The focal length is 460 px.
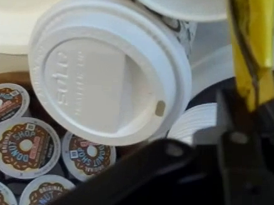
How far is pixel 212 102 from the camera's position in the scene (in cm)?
34.6

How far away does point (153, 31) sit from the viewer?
0.717 feet

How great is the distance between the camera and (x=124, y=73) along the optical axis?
22.6cm

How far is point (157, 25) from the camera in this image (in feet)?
0.72

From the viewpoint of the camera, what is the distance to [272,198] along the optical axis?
95 millimetres

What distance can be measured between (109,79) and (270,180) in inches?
5.49

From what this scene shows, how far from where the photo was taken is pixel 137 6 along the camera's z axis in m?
0.22

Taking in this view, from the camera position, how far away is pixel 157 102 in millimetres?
230

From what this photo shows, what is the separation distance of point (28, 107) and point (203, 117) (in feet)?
0.47

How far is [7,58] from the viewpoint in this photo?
16.37 inches

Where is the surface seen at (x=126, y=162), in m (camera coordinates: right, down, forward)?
(-0.003, 0.015, 0.117)

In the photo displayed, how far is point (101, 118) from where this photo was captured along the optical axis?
0.25 metres

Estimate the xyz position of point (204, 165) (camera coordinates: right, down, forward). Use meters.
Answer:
(0.018, 0.017, 0.125)

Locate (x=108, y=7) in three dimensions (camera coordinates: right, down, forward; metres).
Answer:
(-0.014, -0.046, 0.218)
